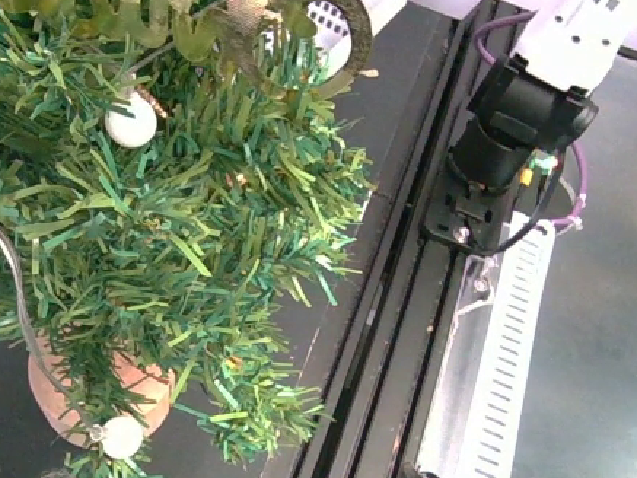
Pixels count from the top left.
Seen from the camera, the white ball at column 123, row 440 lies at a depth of 20.9 cm.
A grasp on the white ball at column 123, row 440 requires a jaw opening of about 1.4 cm.
